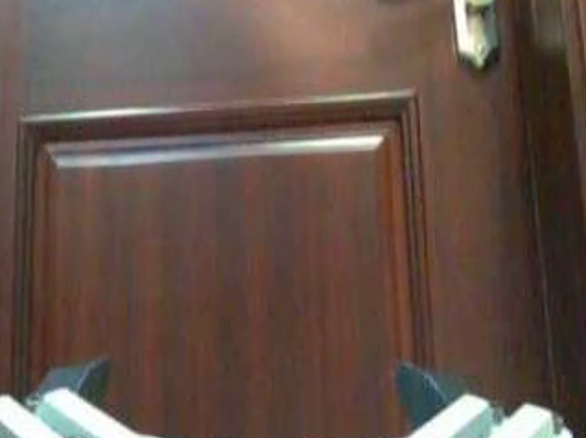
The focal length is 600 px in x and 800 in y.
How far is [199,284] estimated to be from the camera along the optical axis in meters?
0.64

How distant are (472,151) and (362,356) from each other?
202mm

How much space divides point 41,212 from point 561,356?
0.55 meters

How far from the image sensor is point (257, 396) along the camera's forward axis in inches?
24.90

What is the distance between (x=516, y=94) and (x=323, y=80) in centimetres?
20.5

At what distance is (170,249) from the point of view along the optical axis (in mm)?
646

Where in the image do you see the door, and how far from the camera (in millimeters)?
(216,96), 665 millimeters

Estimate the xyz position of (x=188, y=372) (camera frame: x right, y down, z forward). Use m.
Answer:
(-0.111, 0.121, 0.633)

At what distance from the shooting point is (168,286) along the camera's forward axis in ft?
2.11

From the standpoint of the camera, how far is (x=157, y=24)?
673mm

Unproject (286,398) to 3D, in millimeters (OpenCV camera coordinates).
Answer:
(-9, 139, 633)

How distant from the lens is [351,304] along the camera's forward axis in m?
0.65

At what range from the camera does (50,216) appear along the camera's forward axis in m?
0.65

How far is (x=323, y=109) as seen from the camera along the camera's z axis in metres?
0.67

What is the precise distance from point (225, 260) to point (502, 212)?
0.960 ft
